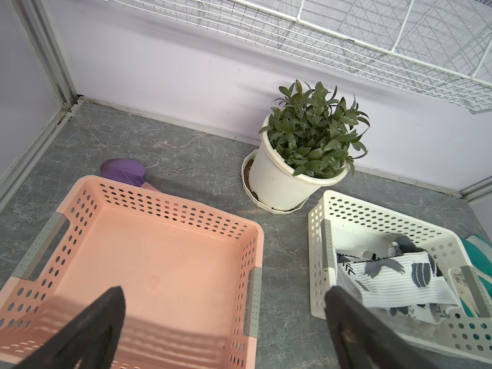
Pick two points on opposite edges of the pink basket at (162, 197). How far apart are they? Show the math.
True size ≈ 30.7 cm
Edges: (16, 267), (261, 281)
Apparent size = √((261 - 16)² + (281 - 267)²) = 245 px
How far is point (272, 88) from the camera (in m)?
0.474
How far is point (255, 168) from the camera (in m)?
0.428
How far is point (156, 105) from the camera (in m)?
0.531
